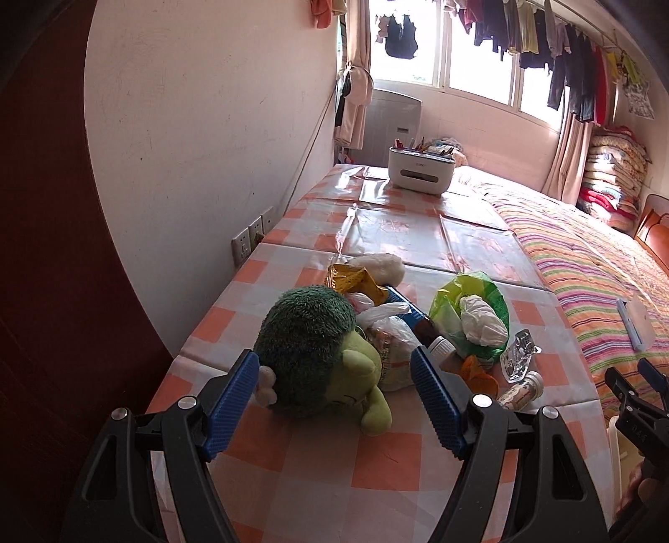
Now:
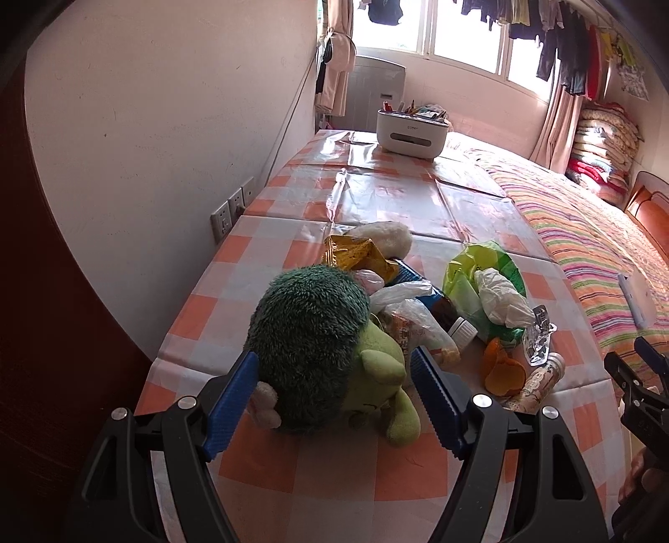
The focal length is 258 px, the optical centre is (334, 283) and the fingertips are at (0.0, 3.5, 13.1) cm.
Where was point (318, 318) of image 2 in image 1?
[311, 322]
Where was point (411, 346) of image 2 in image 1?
[391, 355]
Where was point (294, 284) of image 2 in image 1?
[296, 297]
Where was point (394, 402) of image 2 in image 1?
[370, 396]
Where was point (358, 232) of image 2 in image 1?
[355, 262]
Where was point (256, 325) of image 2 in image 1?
[265, 326]
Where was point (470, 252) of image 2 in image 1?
[459, 282]
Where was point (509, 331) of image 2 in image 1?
[487, 350]
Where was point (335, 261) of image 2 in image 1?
[334, 285]
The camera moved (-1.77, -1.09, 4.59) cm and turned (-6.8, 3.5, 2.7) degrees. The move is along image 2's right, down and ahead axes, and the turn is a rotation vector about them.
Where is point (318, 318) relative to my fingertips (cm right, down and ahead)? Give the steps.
In image 1: (311, 322)
Lens distortion: small
With the camera's turn undone = (311, 322) rotated by (6.8, -3.5, -2.7) degrees = (296, 293)
Shift in y = 293 − 318 = -25 px
Pixels from centre = 293 − 283 = 10 px
Depth = (focal length × move down − pixels from centre × move ahead) ÷ shift = (258 × (-1.09) − 10 × 4.59) ÷ (-25) = (-281.22 − 45.9) ÷ (-25) = -327.12 ÷ (-25) = 13.1 cm
Right of the camera = (x − centre x) × depth ÷ focal length = (318 − 334) × 13.1 ÷ 258 = -0.8 cm
Down from the camera = (y − centre y) × depth ÷ focal length = (318 − 283) × 13.1 ÷ 258 = 1.8 cm
From the fingertips = (right, down, depth) − fingertips = (-0.8, 1.8, 13.1) − (0.0, 3.5, 13.1) = (-0.8, -1.7, 0.0) cm
If I closed now, would that point be between the fingertips? maybe
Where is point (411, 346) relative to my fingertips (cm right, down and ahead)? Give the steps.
In image 1: (391, 355)
Lens distortion: small
With the camera's turn undone = (391, 355) rotated by (6.8, -3.5, -2.7) degrees = (376, 320)
Shift in x = 376 − 411 = -35 px
Pixels from centre = 376 − 334 = 42 px
Depth = (focal length × move right − pixels from centre × move ahead) ÷ shift = (258 × (-1.77) − 42 × 4.59) ÷ (-35) = (-456.66 − 192.78) ÷ (-35) = -649.44 ÷ (-35) = 18.6 cm
Right of the camera ≈ 5.8 cm
Down from the camera ≈ 4.7 cm
From the fingertips = (right, down, depth) − fingertips = (5.8, 4.7, 18.6) − (0.0, 3.5, 13.1) = (5.8, 1.2, 5.5) cm
If I closed now, would that point be between the fingertips? no
